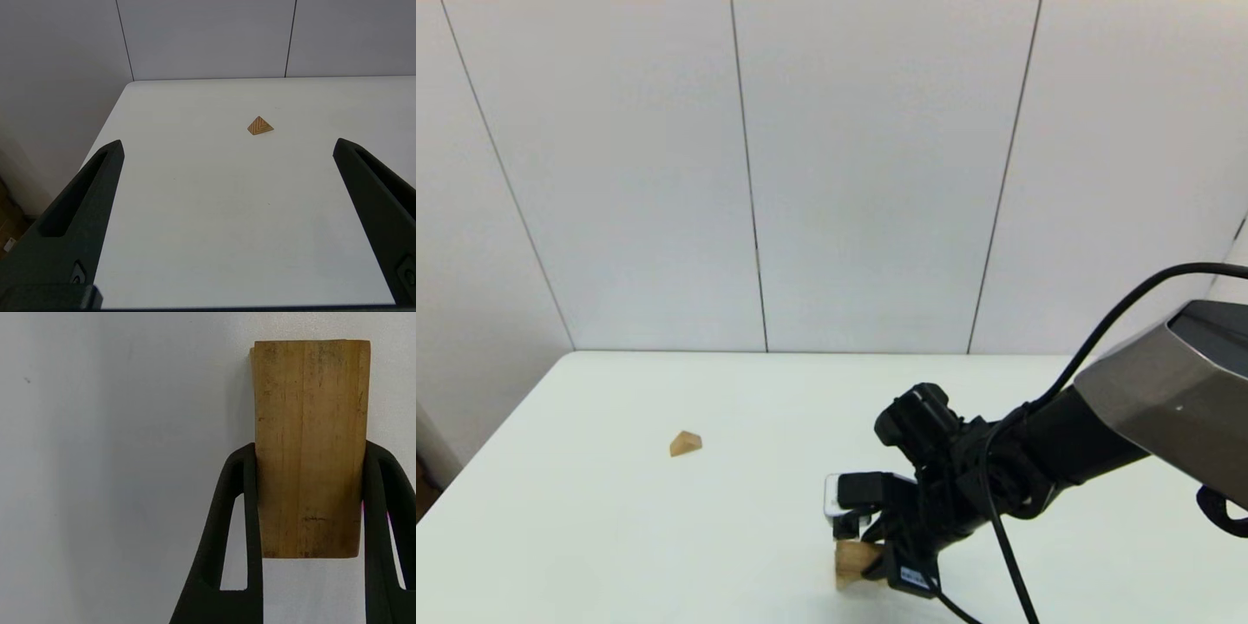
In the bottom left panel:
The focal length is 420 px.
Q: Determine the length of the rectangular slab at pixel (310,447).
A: around 60 millimeters
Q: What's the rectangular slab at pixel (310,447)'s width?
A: around 30 millimeters
